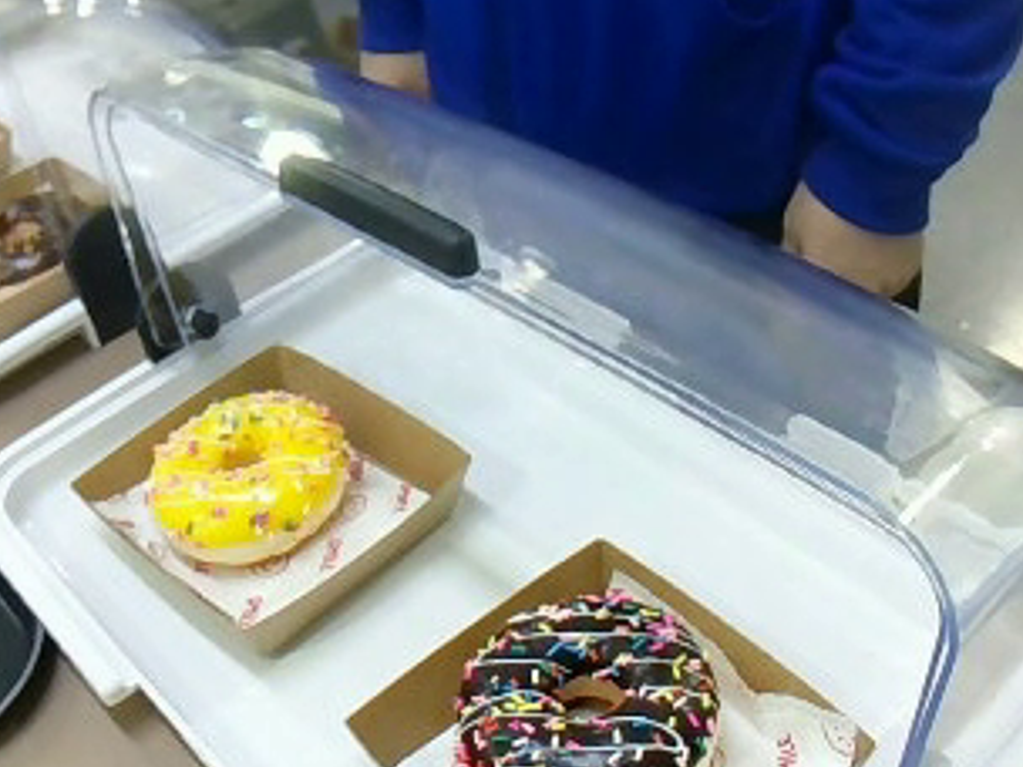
Question: How far should the jaws open to grab the yellow donut at (250, 479)? Tell me briefly.
Answer: Just about 9.0 centimeters.

Question: I need to know which of the dark sprinkled donut at (587, 708) and the yellow donut at (250, 479) is farther from the camera. Tell me briefly.
Answer: Probably the yellow donut.

